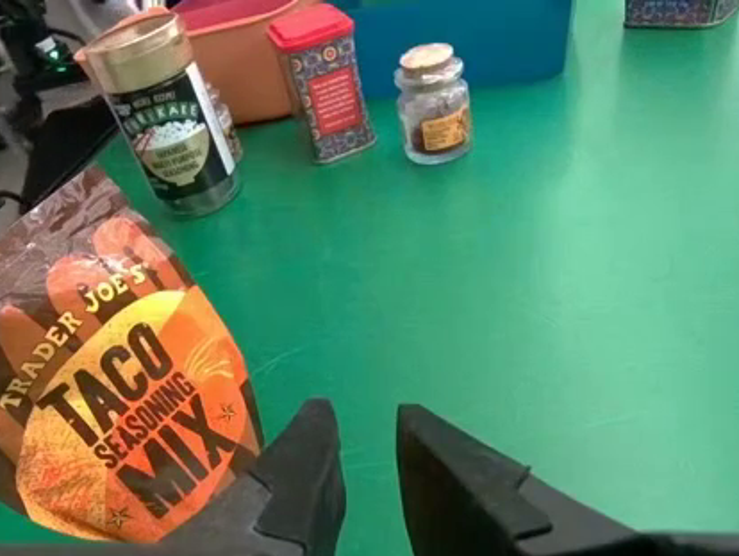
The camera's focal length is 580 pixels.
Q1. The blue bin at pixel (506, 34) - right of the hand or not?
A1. Yes.

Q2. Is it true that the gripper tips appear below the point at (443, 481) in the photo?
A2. No.

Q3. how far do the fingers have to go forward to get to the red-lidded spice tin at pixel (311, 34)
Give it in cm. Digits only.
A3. 28.3

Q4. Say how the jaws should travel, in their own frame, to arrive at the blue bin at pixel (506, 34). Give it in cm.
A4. 11.7 right, 10.2 up, 32.8 forward

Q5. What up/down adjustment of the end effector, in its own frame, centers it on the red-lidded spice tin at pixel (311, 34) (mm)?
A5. 97 up

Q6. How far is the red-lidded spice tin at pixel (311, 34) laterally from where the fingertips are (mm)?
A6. 12 left

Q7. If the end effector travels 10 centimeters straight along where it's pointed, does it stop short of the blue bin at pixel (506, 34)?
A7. Yes.

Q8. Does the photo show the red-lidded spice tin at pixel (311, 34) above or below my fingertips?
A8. Above.

